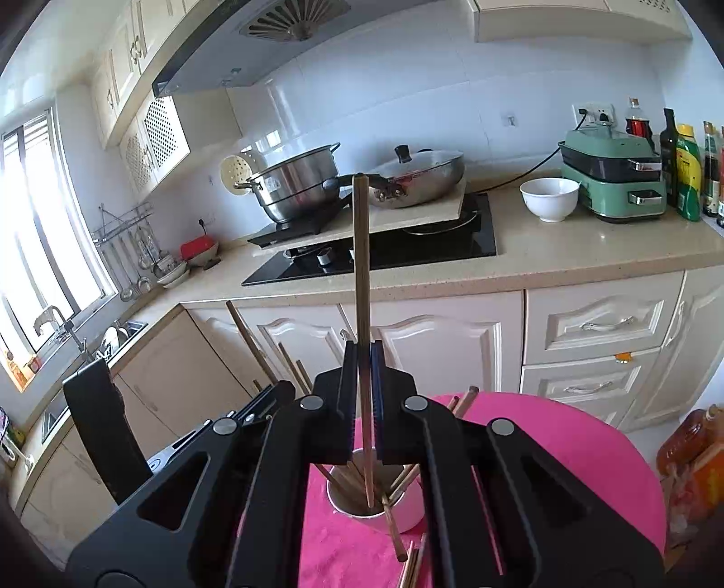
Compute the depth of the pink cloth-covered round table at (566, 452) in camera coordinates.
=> 22.3 centimeters
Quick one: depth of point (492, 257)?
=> 51.7 centimeters
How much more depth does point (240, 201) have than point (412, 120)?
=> 50.0 centimeters
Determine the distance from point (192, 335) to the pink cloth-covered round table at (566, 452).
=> 129.8 centimeters
